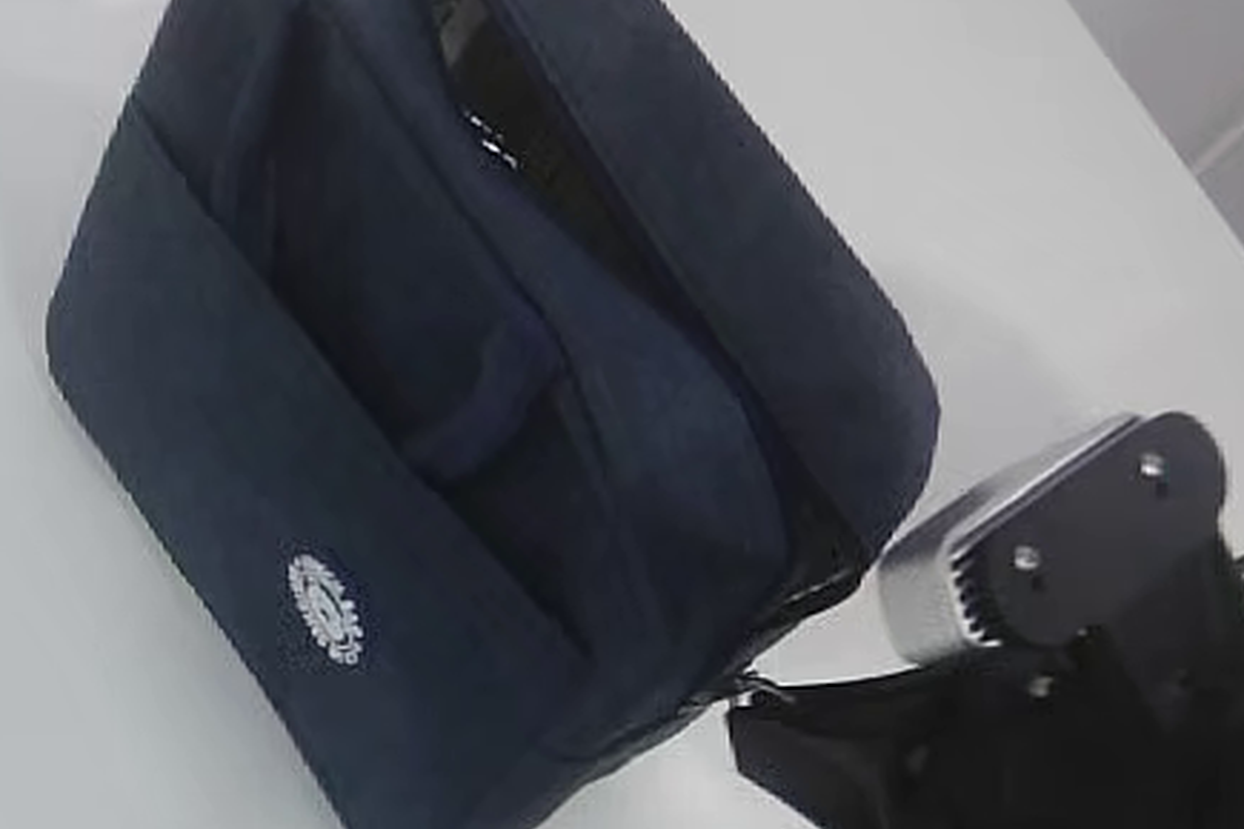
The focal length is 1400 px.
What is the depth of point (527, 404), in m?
0.297
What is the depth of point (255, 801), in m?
0.421
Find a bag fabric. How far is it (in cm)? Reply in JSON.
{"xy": [490, 378], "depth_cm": 29.9}
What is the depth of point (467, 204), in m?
0.307
